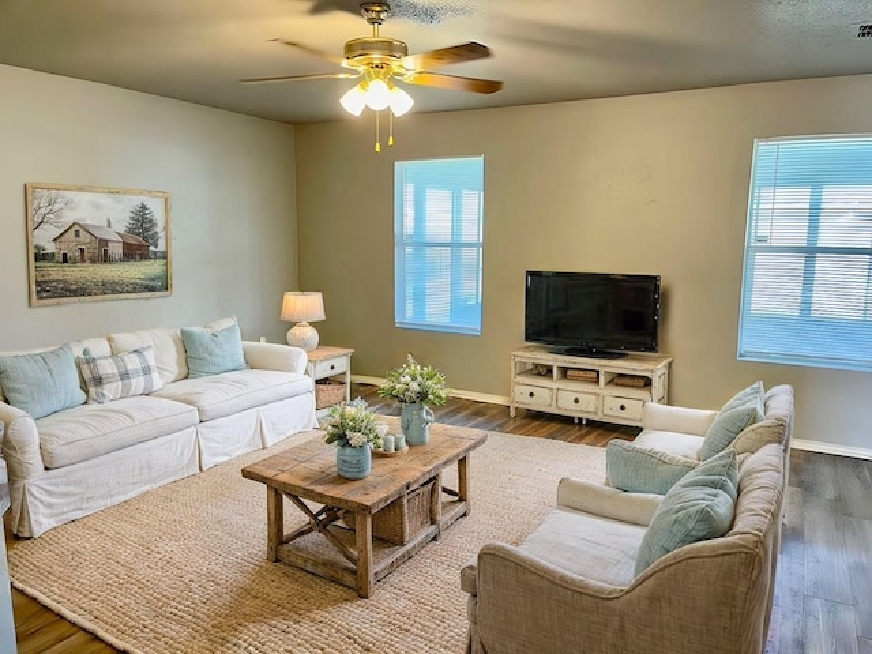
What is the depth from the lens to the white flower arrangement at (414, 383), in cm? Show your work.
Opposite edges: (380, 389), (448, 389)
Actual size across the line of sight ≈ 35.0 cm
Size in the image = 448 - 380 = 68 px
Focal length ≈ 640 px
Depth = focal length · actual size / size in the image = 640 · 35.0 / 68 = 329.4 cm
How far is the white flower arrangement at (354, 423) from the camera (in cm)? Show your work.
Opposite edges: (322, 427), (387, 427)
Actual size across the line of sight ≈ 29.3 cm
Size in the image = 387 - 322 = 65 px
Depth = focal length · actual size / size in the image = 640 · 29.3 / 65 = 288.5 cm
